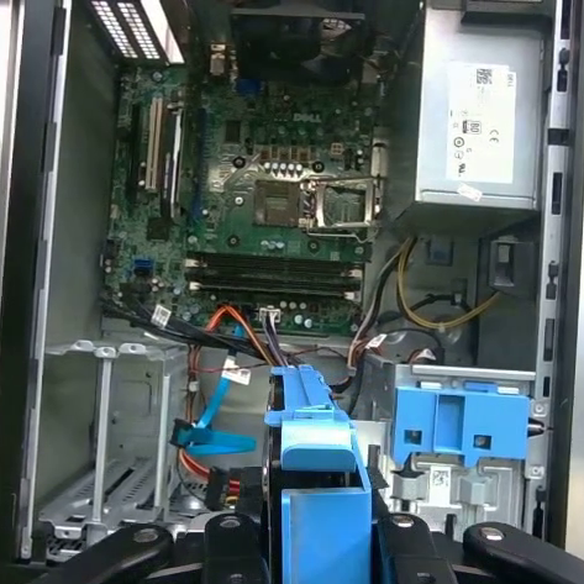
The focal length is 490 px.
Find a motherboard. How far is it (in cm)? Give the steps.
Position in the image: (247, 188)
Opposite edges: (113, 188), (377, 212)
Size in pixels = sqrt((377 - 113)^2 + (212 - 188)^2) = 265 px
True size ≈ 24.7 cm
Distance from the camera = focal length * true size / size in pixels = 490 * 24.7 / 265 = 45.7 cm
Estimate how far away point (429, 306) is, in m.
0.461
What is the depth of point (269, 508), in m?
0.122
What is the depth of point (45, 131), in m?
0.307
